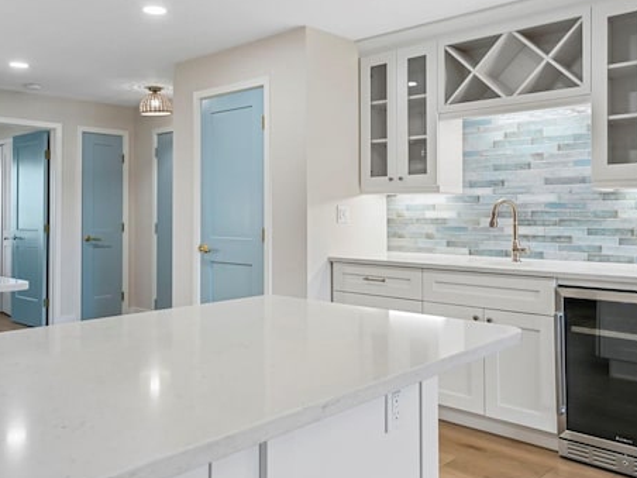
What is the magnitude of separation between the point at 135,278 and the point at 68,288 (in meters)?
0.76

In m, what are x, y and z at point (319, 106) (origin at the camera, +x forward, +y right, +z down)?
(3.85, 0.00, -0.86)

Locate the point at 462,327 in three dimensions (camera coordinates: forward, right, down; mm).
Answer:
(1504, 367, 225)

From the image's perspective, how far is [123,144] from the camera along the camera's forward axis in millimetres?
6692

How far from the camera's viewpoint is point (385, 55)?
4.01 m

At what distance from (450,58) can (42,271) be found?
4724 mm

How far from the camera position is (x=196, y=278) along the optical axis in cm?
449

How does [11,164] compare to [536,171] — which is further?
[11,164]

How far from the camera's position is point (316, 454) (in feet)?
3.80

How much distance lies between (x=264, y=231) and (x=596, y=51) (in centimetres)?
227

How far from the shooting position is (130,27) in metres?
3.83

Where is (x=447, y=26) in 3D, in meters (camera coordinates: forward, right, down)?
(3.61, 0.79, -1.30)

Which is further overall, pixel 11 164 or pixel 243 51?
pixel 11 164

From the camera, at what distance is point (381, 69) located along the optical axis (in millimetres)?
4071

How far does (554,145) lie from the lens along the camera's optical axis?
349cm

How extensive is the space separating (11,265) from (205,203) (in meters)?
3.69

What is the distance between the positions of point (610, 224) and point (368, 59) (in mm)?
1909

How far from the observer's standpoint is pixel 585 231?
340 cm

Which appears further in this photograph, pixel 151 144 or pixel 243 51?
pixel 151 144

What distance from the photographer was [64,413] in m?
0.87

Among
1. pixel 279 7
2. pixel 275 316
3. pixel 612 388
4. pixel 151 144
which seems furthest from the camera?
pixel 151 144

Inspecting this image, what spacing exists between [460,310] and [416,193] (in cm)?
95

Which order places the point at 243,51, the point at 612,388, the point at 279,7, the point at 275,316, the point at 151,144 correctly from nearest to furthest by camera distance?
1. the point at 275,316
2. the point at 612,388
3. the point at 279,7
4. the point at 243,51
5. the point at 151,144
